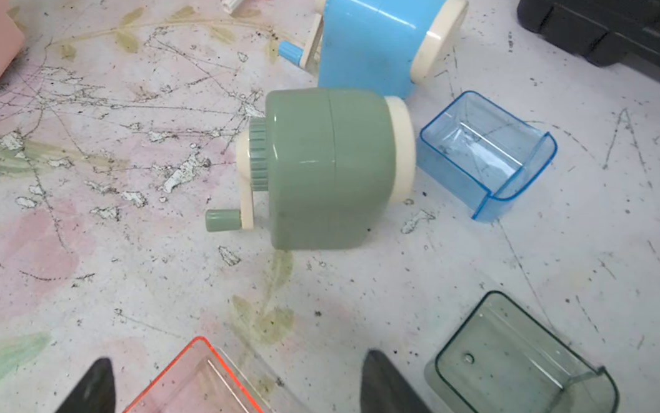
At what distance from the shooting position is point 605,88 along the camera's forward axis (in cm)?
32.2

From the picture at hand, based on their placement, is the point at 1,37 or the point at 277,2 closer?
the point at 1,37

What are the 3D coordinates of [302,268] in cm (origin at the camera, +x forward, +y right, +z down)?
(24.9, -1.8, 3.1)

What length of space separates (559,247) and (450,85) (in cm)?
11.3

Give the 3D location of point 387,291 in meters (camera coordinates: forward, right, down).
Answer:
(0.250, 0.028, 0.041)

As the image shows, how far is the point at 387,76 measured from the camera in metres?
0.248

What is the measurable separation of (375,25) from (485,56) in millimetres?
128

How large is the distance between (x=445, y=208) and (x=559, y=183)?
69mm

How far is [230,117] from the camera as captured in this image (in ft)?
0.930

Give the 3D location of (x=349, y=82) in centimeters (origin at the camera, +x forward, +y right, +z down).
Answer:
(26.8, 1.0, -7.4)

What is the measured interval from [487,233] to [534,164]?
0.044m

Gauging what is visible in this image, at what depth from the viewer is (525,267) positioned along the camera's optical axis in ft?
0.871

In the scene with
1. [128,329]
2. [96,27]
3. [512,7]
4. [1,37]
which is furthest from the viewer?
[512,7]

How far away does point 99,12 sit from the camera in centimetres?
31.2

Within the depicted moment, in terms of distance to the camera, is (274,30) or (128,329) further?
(274,30)

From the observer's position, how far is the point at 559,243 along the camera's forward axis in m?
0.273

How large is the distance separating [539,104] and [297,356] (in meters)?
0.221

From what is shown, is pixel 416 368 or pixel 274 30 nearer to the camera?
pixel 416 368

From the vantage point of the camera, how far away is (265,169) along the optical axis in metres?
0.192

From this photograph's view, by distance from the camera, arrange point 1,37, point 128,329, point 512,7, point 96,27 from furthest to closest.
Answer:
point 512,7 > point 96,27 > point 1,37 > point 128,329

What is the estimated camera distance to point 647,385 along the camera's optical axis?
0.250 m

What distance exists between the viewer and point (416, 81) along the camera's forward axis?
0.248 meters

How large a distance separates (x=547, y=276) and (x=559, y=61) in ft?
0.497
